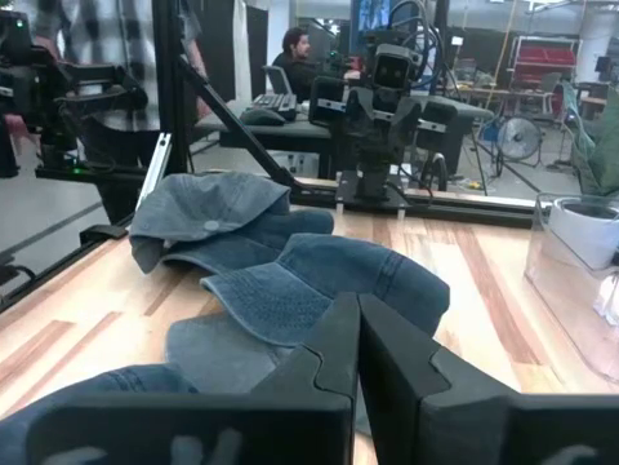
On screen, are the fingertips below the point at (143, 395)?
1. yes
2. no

2

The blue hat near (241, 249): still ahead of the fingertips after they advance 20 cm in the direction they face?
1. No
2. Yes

2

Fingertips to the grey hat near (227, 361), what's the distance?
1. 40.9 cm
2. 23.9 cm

2

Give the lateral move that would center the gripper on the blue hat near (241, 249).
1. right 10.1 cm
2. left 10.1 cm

2

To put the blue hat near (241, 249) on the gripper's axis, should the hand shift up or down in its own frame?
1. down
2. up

1

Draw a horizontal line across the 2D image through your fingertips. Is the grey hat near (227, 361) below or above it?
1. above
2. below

2

